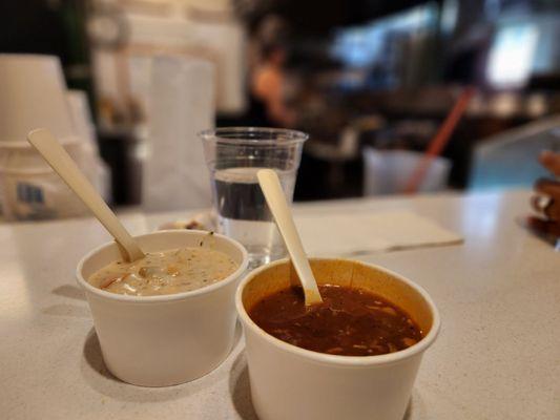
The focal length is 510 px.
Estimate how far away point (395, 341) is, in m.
0.282
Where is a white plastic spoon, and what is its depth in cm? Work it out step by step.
Location: (83, 189)
Edge pixels: (34, 130), (140, 257)
Size in the image = √((140 − 34)² + (257 − 130)²) = 165 px
Real size ≈ 11.2 cm
Distance = focal length × real size ÷ size in the image = 510 × 11.2 ÷ 165 = 34.6 cm
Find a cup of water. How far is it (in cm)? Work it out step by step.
Location: (244, 183)
Edge pixels: (249, 127), (253, 267)
Size in the image = √((253 − 249)² + (267 − 127)²) = 140 px
Real size ≈ 12.3 cm
Distance = focal length × real size ÷ size in the image = 510 × 12.3 ÷ 140 = 44.8 cm
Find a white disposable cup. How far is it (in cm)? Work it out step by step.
Location: (165, 318)
Edge pixels: (102, 345), (245, 268)
Size in the image = √((245 − 102)² + (345 − 268)²) = 162 px
Real size ≈ 9.7 cm
Distance = focal length × real size ÷ size in the image = 510 × 9.7 ÷ 162 = 30.5 cm
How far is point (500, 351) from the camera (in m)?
0.352
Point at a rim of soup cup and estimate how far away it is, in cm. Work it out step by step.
Location: (340, 358)
Edge pixels: (237, 312), (435, 337)
Size in the image = √((435 − 237)² + (337 − 312)²) = 200 px
Real size ≈ 9.7 cm
Distance = focal length × real size ÷ size in the image = 510 × 9.7 ÷ 200 = 24.7 cm
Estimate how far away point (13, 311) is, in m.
0.387
